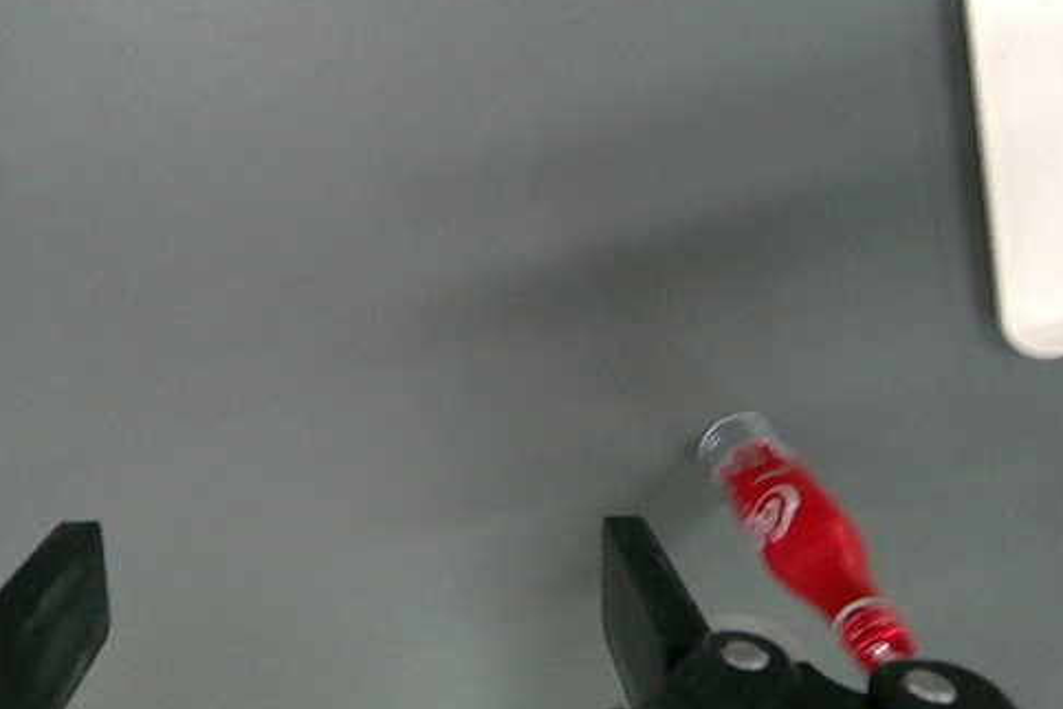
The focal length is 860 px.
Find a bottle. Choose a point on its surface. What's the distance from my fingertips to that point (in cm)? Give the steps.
Where the fingertips would meet: at (346, 520), depth ~ 16.3 cm
Bottle: at (811, 544), depth ~ 44.1 cm
Forward = object depth - fingertip depth = 44.1 - 16.3 = 27.8 cm
Right of the fingertips ~ 22.1 cm
Down from the fingertips ~ 10.2 cm
Straight-line distance = sqrt(forward**2 + right**2 + down**2) = sqrt(27.8**2 + 22.1**2 + 10.2**2) = 36.9 cm
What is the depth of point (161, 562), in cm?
59.2
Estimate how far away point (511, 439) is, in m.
0.566
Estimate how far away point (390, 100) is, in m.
0.502
